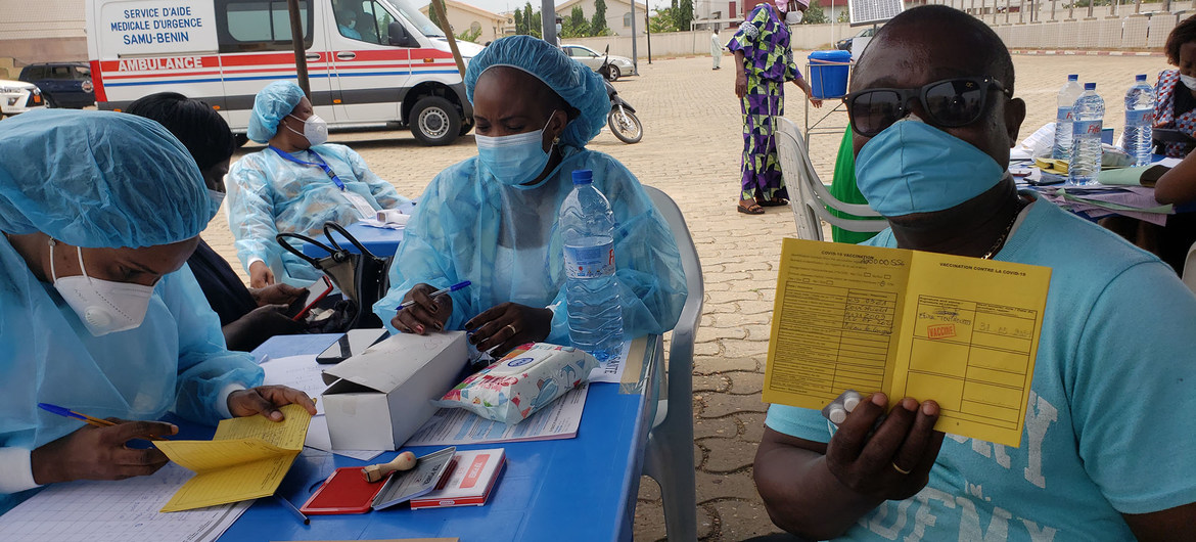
length (the pack of tissues at [521, 381]) - 193 mm
the black sunglasses at [932, 99] size along longest axis - 160 mm
camera-to-surgical face mask at [921, 170] distance - 882 mm
the yellow form at [907, 332] end-to-end length - 215 mm
